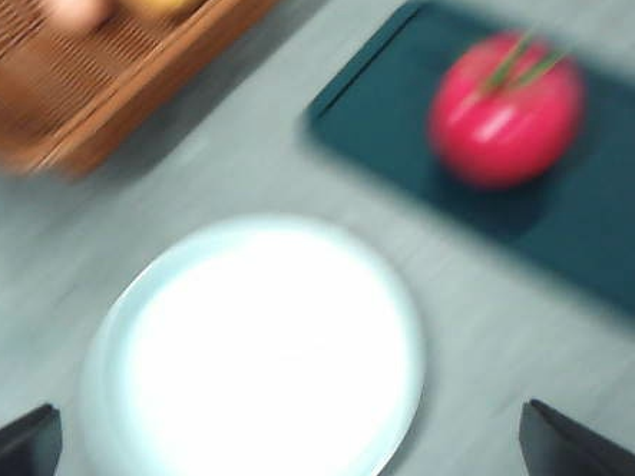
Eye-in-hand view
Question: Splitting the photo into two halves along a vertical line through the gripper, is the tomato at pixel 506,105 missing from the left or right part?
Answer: Left

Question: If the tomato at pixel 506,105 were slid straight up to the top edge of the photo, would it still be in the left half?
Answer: No

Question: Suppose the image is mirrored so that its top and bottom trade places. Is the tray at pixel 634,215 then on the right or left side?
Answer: Right

